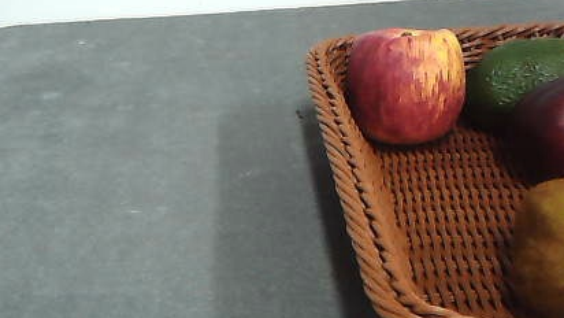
Operator: Relative to the photo, should the basket seen at (427, 209) be pushed down or up so it arrives at the red-and-yellow apple seen at (407, 73)?
Robot: up
Operator: Does the red-and-yellow apple seen at (407, 73) have a width below 20 centimeters? Write 1 for yes and 0 for no.
Robot: 1
